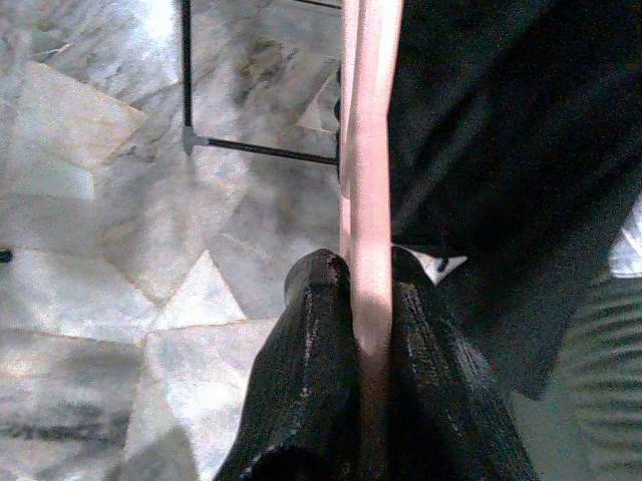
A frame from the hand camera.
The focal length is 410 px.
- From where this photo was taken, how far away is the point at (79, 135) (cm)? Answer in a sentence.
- From where the picture was taken, the point at (79, 135) is about 89.6cm away.
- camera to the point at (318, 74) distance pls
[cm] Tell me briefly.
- The camera depth at the point at (318, 74) is 114.3cm.
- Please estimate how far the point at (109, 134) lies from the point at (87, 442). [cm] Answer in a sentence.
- A straight line from the point at (109, 134) to the point at (87, 442) would be 62.4cm long.
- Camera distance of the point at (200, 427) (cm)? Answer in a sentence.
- From where the picture was taken, the point at (200, 427) is about 65.9cm away.
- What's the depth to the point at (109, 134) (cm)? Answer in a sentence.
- The camera sees the point at (109, 134) at a depth of 91.1cm.
